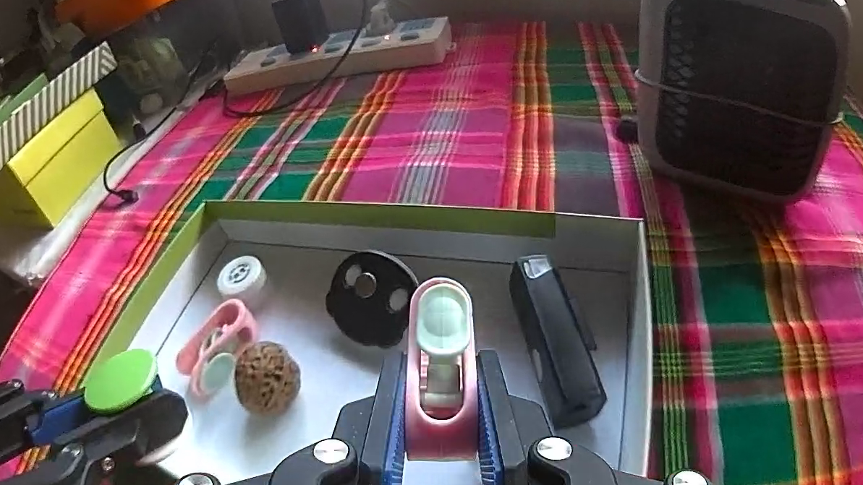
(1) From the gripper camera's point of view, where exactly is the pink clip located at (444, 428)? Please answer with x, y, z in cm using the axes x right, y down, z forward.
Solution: (0.2, 4.3, 10.3)
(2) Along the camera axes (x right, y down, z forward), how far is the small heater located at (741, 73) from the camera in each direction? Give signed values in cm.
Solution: (14.9, -8.7, 16.6)
